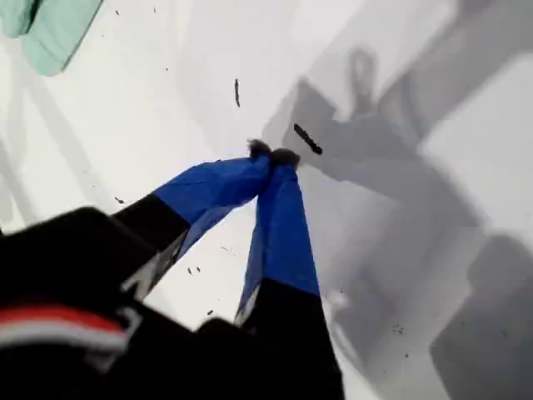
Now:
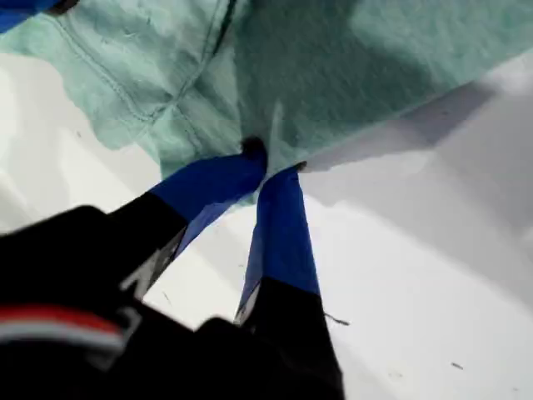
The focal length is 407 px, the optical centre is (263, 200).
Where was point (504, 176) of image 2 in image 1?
[176, 87]
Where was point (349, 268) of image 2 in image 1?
[138, 185]
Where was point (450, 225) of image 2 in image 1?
[167, 131]
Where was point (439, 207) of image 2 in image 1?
[160, 118]
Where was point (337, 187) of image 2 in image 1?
[124, 115]
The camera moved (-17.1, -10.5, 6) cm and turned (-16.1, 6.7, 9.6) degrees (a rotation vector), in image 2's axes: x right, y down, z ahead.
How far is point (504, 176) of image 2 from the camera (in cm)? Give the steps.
In image 1: (176, 87)
Lens distortion: small
Without the rotation = (176, 87) rotated by (16.1, -6.7, -9.6) degrees = (78, -33)
Parallax in x = 78 - 504 = -426 px
Pixels from centre = 78 - 263 = -185 px
Depth = (focal length * move right - pixels from centre * move ahead) / parallax = (407 * (-17.1) - (-185) * 6) / (-426) = (-6959.7 - (-1110)) / (-426) = -5849.7 / (-426) = 13.7 cm
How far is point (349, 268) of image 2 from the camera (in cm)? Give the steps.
In image 1: (138, 185)
Lens distortion: small
Without the rotation = (138, 185) rotated by (16.1, -6.7, -9.6) degrees = (66, 91)
Parallax in x = 66 - 349 = -283 px
Pixels from centre = 66 - 263 = -197 px
Depth = (focal length * move right - pixels from centre * move ahead) / parallax = (407 * (-17.1) - (-197) * 6) / (-283) = (-6959.7 - (-1182)) / (-283) = -5777.7 / (-283) = 20.4 cm
